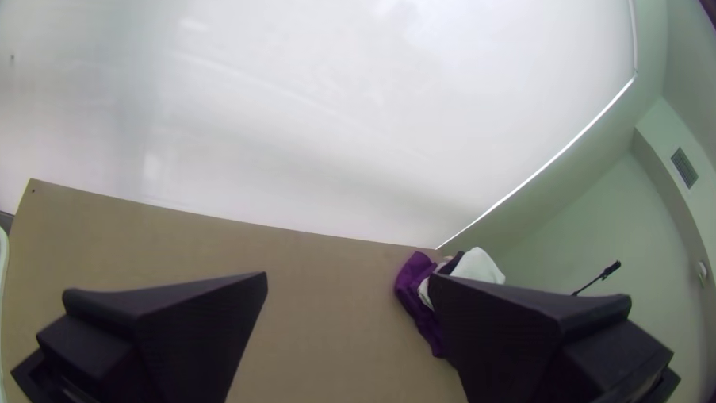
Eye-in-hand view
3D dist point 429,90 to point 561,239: 171.0 centimetres.
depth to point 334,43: 41.0 centimetres.
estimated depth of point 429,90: 54.8 centimetres.
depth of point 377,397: 45.0 centimetres.
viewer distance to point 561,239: 154.0 centimetres.
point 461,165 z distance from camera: 79.1 centimetres.
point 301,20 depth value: 36.0 centimetres.
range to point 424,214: 94.5 centimetres.
